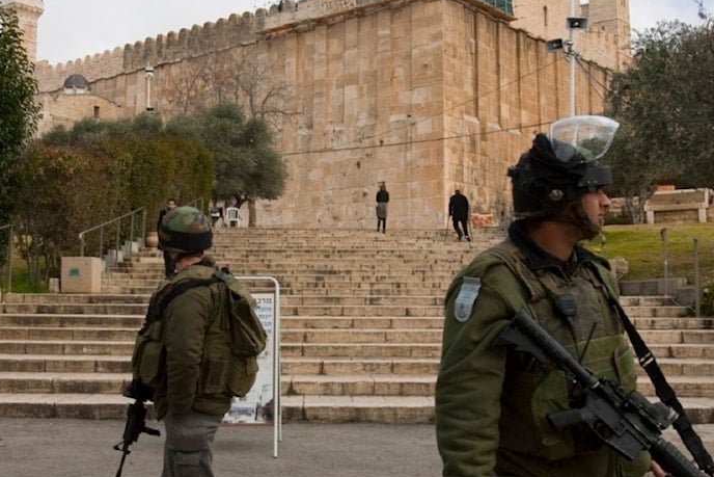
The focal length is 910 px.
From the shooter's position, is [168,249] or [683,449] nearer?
[168,249]

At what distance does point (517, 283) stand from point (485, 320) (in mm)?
140

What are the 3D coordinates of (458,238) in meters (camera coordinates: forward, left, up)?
(20.94, -2.33, 0.00)

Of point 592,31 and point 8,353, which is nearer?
point 8,353

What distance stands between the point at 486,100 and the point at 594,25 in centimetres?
3587

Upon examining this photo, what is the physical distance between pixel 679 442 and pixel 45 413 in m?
5.29

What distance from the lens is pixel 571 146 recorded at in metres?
2.44

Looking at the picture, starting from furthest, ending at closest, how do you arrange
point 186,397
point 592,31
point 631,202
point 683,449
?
point 592,31, point 631,202, point 683,449, point 186,397

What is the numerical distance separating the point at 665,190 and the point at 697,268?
23.2 m

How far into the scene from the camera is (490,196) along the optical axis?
34.4 m

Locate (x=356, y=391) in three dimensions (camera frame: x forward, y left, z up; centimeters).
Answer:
(883, 1, -148)

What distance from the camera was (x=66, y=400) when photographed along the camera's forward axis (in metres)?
8.17

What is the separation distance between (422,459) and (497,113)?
29826mm

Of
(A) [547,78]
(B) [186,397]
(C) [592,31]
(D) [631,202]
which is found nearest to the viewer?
(B) [186,397]

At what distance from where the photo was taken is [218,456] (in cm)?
650

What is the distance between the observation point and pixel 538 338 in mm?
2203

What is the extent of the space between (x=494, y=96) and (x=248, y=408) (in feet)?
97.6

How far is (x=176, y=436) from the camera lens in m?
3.67

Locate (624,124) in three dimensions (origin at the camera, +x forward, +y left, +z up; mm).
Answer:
(17709, -5189, 2220)

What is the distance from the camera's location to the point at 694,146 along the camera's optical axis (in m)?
16.2

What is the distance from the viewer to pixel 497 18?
118 ft

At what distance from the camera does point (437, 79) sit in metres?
33.0

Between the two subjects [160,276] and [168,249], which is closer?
[168,249]
